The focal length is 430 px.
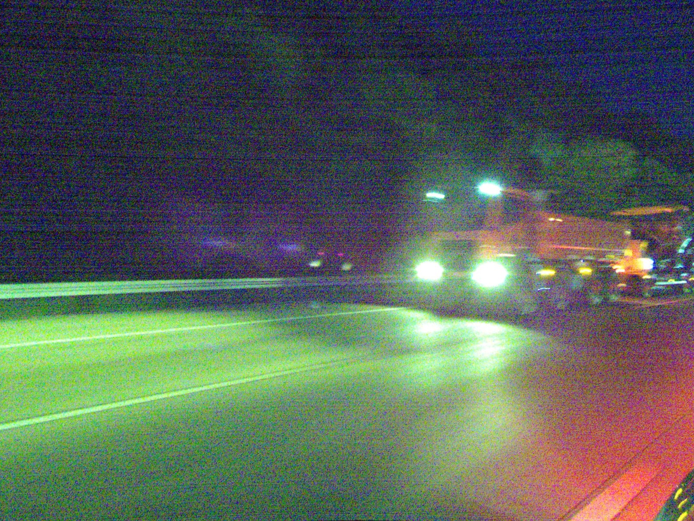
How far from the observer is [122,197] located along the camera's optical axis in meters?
16.0

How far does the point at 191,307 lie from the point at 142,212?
612 cm

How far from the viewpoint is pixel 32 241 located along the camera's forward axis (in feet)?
43.0

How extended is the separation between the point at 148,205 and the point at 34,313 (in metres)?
6.70

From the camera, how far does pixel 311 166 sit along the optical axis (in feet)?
79.2

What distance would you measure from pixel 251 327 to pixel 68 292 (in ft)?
16.7

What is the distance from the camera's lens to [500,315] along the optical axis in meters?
10.6

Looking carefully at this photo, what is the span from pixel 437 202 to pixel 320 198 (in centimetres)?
901

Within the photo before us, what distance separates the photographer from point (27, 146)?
1519 cm

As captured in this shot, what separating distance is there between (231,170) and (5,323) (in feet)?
40.2

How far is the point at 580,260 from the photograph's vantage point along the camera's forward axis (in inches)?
522

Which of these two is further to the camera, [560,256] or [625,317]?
[560,256]

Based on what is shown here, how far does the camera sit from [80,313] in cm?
1057

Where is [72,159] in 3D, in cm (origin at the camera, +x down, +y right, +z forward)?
(-300, -849, 1357)

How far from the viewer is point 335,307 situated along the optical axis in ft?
40.0

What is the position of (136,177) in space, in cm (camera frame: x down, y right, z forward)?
(-311, -819, 1699)

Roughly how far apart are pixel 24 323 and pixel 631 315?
13984 mm

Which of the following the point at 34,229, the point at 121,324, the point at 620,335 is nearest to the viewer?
the point at 620,335

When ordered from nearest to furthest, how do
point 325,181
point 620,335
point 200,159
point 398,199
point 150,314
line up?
point 620,335
point 150,314
point 200,159
point 325,181
point 398,199

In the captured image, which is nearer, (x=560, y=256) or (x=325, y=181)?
(x=560, y=256)

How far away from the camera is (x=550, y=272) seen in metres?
12.0

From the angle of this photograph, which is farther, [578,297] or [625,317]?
[578,297]

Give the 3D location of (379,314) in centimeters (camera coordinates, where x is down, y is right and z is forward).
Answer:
(130, 82, 1079)
